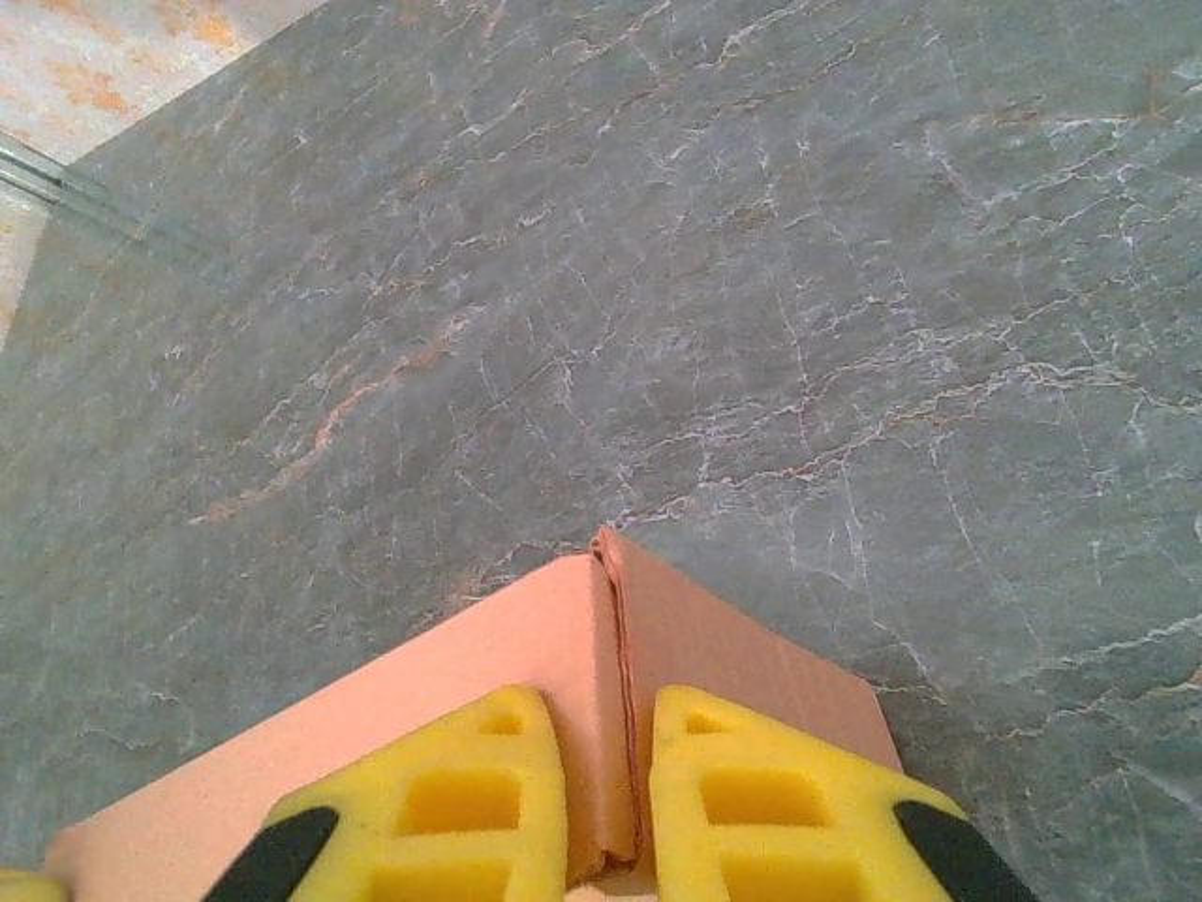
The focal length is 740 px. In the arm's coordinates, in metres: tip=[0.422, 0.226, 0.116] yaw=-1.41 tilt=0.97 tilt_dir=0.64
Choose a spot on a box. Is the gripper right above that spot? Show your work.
Box: pixel (714, 658)
Spot straight below the gripper: (846, 725)
Offset right in the image ~ 0.007 m, after correcting for the viewing angle (in raw pixels, the point is left of the landing spot)
Offset up in the image ~ 0.009 m
Image right, in the arm's axes = (cos(yaw), sin(yaw)) = (cos(-1.41), sin(-1.41)) = (0.160, -0.987)
Image up, in the arm's axes = (-sin(yaw), cos(yaw)) = (0.987, 0.160)
Move = offset right * image right + offset up * image up = 0.007 * (0.160, -0.987) + 0.009 * (0.987, 0.160) = (0.010, -0.005) m
Goal = tip + move = (0.422, 0.226) + (0.010, -0.005) = (0.432, 0.221) m
Length of the move = sqrt(0.010**2 + (-0.005)**2) = 0.011 m
Lined up (within 0.02 m)? 0.011 < 0.02, so yes
